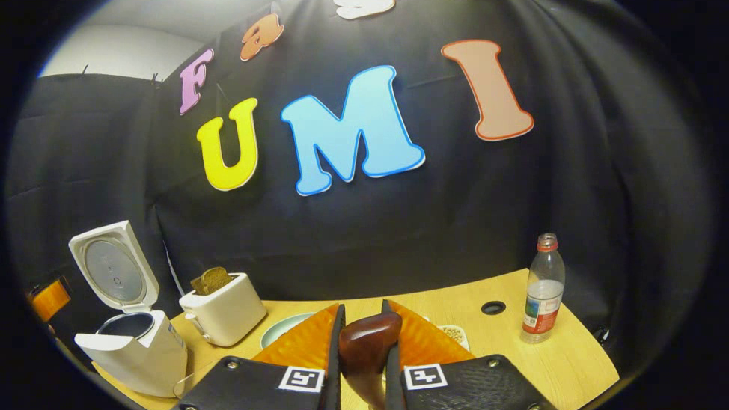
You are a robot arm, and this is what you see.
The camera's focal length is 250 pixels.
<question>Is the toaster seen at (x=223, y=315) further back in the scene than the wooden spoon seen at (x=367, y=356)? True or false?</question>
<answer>true</answer>
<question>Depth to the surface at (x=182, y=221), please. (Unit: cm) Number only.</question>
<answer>78.8</answer>
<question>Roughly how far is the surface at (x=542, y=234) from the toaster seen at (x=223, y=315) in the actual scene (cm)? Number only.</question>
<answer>82.3</answer>
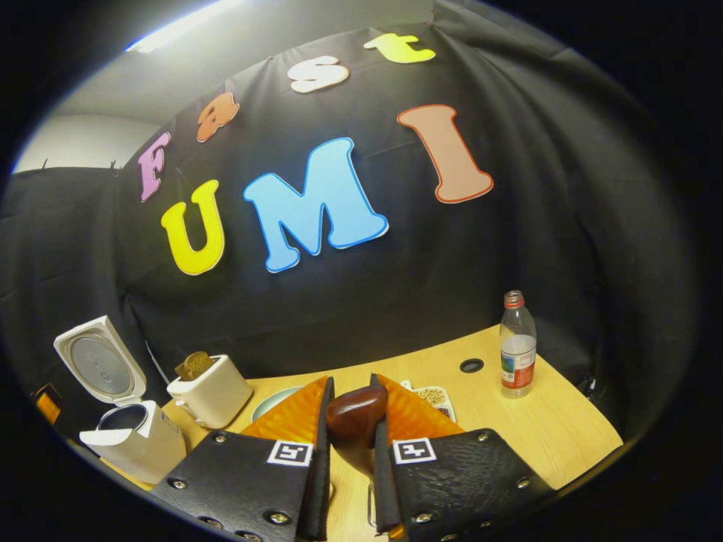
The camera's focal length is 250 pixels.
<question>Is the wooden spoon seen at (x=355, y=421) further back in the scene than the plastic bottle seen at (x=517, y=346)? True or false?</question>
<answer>false</answer>
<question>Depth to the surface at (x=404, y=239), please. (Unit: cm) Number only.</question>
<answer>54.8</answer>
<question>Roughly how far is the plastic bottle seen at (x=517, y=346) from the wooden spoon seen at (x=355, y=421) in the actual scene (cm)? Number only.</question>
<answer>33.0</answer>
